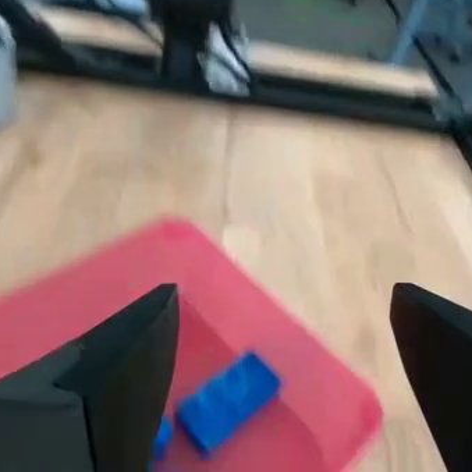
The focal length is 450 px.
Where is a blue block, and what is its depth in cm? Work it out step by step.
Position in the image: (216, 410)
Opposite edges: (188, 433), (269, 368)
Apparent size = sqrt((269 - 188)^2 + (433 - 368)^2) = 104 px
Physical size ≈ 6.3 cm
Depth = focal length * physical size / apparent size = 450 * 6.3 / 104 = 27.3 cm
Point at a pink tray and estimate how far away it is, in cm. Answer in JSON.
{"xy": [309, 432], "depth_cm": 28.5}
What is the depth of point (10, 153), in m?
0.42
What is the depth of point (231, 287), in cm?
29.5
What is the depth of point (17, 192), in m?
0.39
